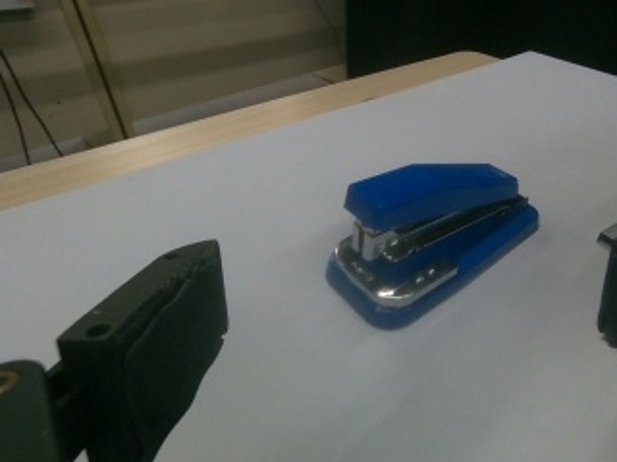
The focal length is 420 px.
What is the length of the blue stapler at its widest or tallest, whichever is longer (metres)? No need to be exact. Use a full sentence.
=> Taking its longest dimension, the blue stapler measures about 0.12 metres.
